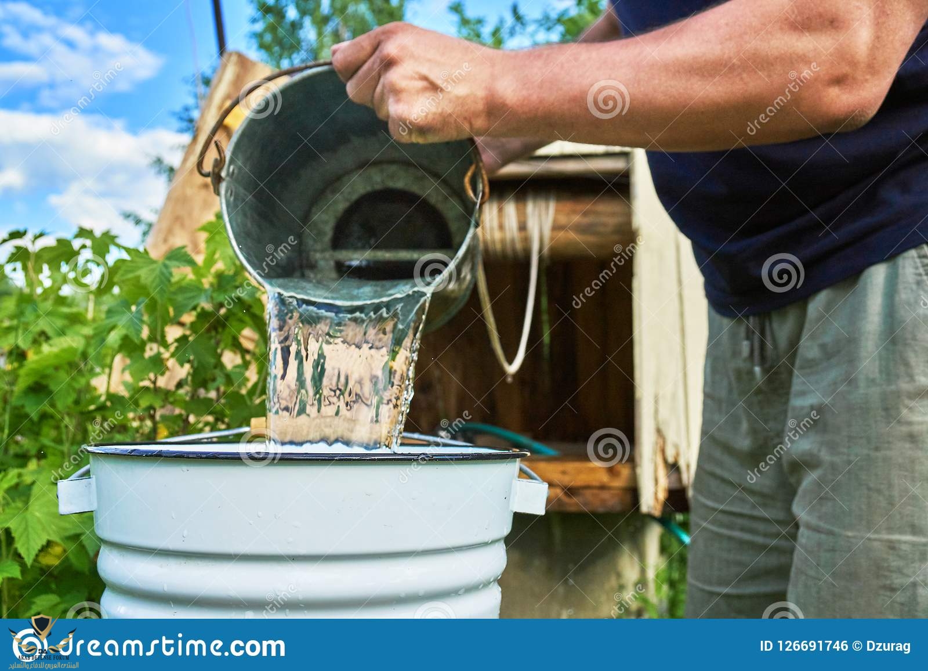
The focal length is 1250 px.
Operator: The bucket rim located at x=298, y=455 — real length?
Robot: Around 360 mm
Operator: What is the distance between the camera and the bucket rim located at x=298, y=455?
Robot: Around 975 mm
